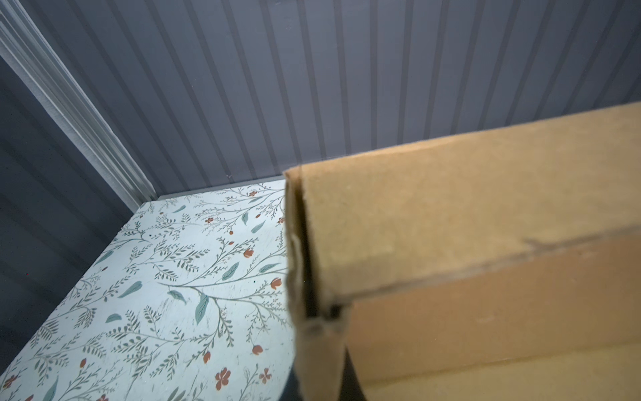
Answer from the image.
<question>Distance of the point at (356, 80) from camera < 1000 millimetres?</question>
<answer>Yes.</answer>
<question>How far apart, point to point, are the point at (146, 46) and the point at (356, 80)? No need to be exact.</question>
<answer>About 361 millimetres.</answer>
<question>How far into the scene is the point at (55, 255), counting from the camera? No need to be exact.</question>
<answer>About 368 millimetres.</answer>
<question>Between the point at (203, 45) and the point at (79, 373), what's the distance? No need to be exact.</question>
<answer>About 450 millimetres.</answer>
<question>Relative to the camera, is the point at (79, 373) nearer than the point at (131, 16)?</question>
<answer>Yes.</answer>
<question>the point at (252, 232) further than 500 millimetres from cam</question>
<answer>No.</answer>
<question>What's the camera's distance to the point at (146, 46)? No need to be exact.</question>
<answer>About 373 millimetres.</answer>
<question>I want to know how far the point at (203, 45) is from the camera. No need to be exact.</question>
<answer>About 376 millimetres.</answer>
